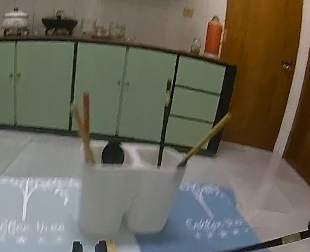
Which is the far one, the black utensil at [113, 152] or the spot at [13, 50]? It would be the spot at [13, 50].
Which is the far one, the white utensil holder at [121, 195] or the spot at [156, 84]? It would be the spot at [156, 84].
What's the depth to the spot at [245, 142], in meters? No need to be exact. It's 2.77 meters away.
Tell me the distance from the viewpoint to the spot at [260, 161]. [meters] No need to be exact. Close to 2.43 meters.
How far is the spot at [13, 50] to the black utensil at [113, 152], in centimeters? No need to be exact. Approximately 179 centimeters.
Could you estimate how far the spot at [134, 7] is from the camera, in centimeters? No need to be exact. The depth is 225 centimeters.
